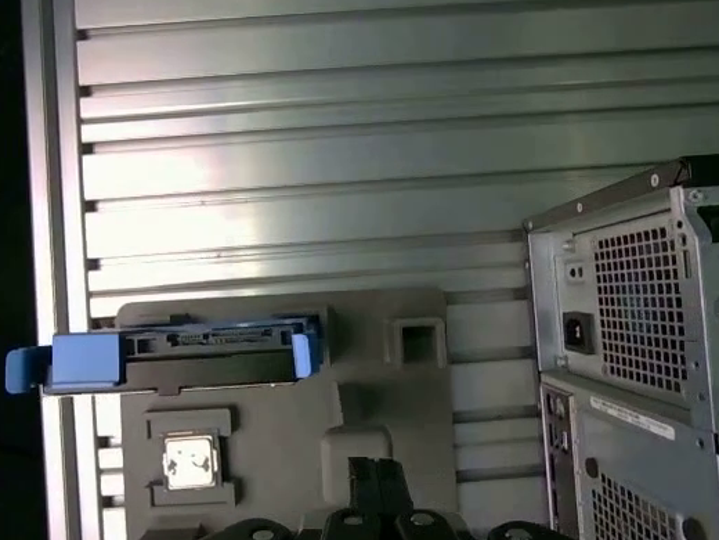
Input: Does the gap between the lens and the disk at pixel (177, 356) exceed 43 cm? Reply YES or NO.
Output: NO.
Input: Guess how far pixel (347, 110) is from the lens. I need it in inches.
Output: I'd say 14.8 in.
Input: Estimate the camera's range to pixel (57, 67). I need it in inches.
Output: About 14.4 in from the camera.
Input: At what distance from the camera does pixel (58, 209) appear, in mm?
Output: Depth: 362 mm.
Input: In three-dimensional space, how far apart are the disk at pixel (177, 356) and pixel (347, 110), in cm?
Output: Straight line: 22.8 cm.
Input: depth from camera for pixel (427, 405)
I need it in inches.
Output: Roughly 14.3 in.
